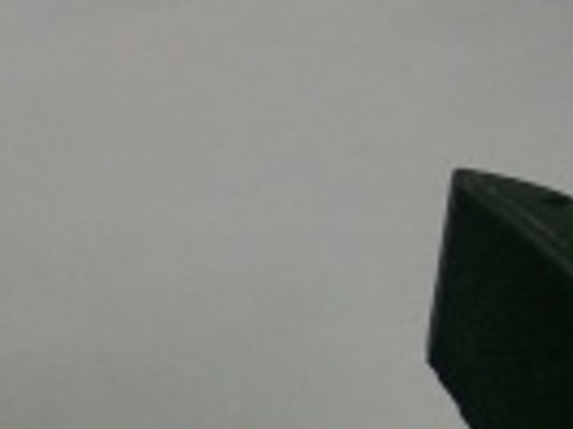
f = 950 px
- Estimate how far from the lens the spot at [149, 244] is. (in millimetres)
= 202
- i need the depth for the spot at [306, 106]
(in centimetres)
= 25
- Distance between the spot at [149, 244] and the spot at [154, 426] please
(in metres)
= 0.04
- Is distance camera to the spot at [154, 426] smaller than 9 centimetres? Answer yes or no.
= No
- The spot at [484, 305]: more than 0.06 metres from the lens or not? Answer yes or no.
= Yes
